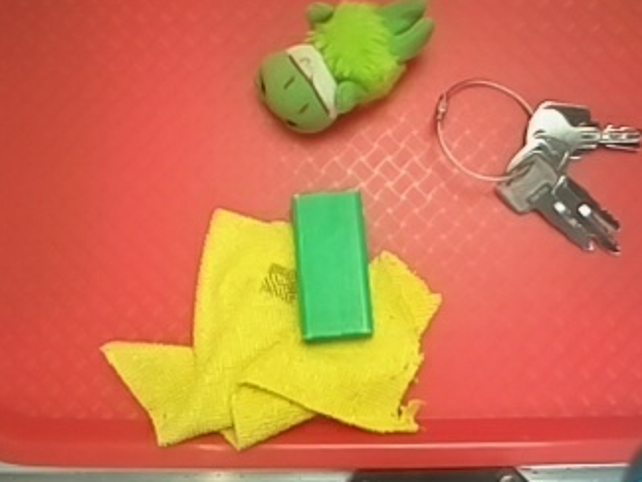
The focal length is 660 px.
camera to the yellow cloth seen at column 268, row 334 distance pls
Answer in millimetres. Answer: Estimated at 266 millimetres.
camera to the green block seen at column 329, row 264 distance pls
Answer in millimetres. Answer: Estimated at 261 millimetres.
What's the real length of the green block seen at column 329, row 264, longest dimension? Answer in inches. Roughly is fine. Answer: Maybe 2 inches.
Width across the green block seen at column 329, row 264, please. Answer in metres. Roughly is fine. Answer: I'd estimate 0.03 metres.
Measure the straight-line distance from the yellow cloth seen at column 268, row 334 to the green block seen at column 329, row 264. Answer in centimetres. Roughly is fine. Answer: That's roughly 4 centimetres.
